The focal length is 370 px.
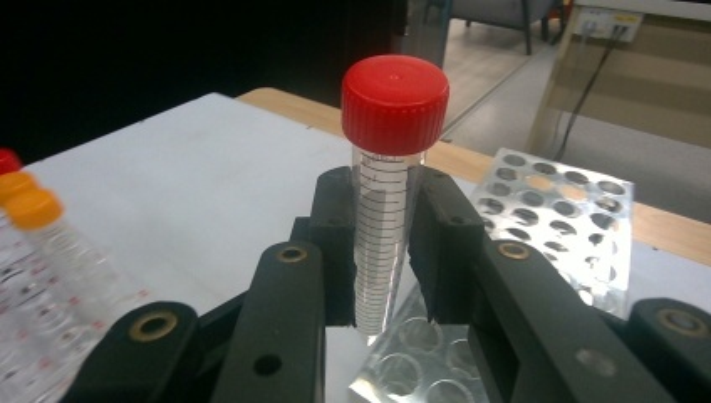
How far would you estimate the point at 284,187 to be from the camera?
39.0 centimetres

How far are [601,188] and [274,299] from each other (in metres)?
0.289

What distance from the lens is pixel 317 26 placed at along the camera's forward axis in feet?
4.215

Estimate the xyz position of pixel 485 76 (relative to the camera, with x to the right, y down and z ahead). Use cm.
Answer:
(94.2, -90.1, 262.8)

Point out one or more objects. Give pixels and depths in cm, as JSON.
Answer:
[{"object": "red screw cap", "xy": [394, 108], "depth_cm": 5.7}]

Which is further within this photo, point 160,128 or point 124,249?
point 160,128

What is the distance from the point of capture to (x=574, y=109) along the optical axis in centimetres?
132.3

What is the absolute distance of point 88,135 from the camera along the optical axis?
79.1cm

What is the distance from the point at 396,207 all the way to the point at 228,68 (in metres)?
1.185

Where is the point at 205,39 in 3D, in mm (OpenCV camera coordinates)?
(-420, -453, 1017)

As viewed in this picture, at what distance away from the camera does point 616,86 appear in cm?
122.1

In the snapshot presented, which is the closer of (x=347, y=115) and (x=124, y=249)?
(x=347, y=115)

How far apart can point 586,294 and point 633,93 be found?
4.442 feet

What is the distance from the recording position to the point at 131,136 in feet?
1.537

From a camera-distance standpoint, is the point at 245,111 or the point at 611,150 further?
the point at 611,150

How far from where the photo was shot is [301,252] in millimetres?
74

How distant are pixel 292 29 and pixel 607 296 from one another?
4.276ft

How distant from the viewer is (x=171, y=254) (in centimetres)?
31.4
